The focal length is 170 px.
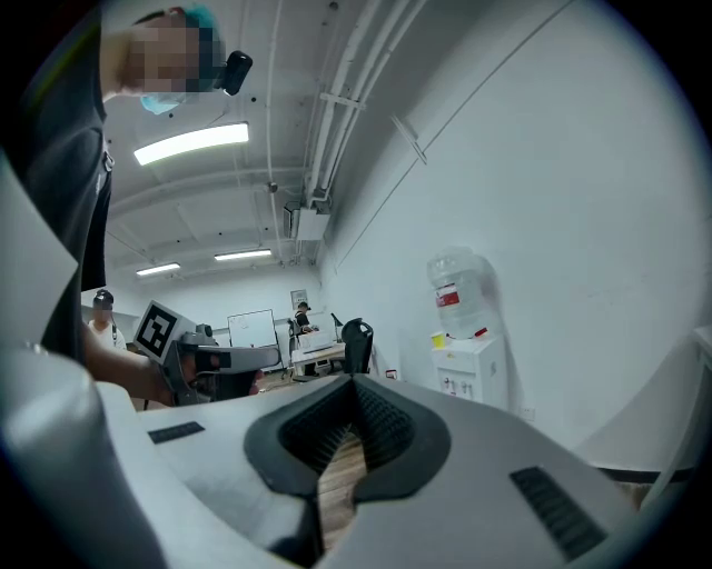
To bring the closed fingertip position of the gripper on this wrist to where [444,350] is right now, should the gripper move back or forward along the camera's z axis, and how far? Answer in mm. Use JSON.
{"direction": "forward", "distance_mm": 664}

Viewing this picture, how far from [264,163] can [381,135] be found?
179.5 cm

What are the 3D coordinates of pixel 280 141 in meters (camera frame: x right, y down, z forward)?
(-1.024, -2.079, 1.772)

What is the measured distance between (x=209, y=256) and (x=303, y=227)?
9.000ft

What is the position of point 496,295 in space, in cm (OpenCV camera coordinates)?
(76.6, 2.8, 73.9)

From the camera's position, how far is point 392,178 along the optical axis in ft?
4.539

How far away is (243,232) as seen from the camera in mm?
3305

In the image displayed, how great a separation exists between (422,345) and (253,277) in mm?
4584

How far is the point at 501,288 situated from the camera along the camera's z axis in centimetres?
71.2

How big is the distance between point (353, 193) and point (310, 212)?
770 millimetres

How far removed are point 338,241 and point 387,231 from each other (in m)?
1.556

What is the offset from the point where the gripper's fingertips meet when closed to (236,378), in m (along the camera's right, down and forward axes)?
(-0.158, 0.071, 0.083)

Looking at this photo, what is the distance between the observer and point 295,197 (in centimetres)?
257.9

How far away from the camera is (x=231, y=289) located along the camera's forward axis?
3985 mm

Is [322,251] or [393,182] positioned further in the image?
[322,251]

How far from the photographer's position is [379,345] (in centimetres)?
207.0

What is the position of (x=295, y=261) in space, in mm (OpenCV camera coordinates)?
(-1718, -824, 4698)

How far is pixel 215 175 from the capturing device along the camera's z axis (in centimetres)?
169.1

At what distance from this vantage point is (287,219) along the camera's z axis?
8.603 feet

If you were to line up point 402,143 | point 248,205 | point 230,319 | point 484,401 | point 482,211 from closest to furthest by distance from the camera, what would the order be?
point 484,401 < point 482,211 < point 402,143 < point 248,205 < point 230,319

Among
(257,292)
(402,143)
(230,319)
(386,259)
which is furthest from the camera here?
(257,292)

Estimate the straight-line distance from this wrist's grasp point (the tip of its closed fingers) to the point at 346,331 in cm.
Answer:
114.3

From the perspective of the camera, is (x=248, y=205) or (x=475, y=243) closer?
(x=475, y=243)

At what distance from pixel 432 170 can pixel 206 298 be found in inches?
213.19

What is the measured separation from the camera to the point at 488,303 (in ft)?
2.576

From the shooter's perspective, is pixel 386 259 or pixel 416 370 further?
pixel 386 259

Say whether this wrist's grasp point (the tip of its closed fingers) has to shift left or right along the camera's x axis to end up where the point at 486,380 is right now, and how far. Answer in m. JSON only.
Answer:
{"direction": "right", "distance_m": 0.613}
